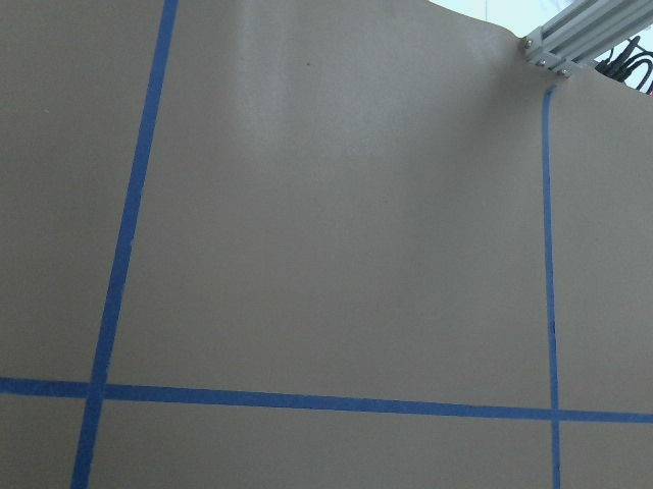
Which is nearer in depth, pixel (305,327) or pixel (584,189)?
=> pixel (305,327)
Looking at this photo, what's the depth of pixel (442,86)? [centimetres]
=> about 47.4cm
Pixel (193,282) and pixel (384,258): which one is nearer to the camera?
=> pixel (193,282)
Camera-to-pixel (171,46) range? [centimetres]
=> about 37.3cm
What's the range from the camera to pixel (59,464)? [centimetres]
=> about 29.4cm
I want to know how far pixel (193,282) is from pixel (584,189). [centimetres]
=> about 43.3cm
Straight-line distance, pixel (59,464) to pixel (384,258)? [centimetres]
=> about 27.7cm
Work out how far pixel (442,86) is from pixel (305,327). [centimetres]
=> about 28.0cm
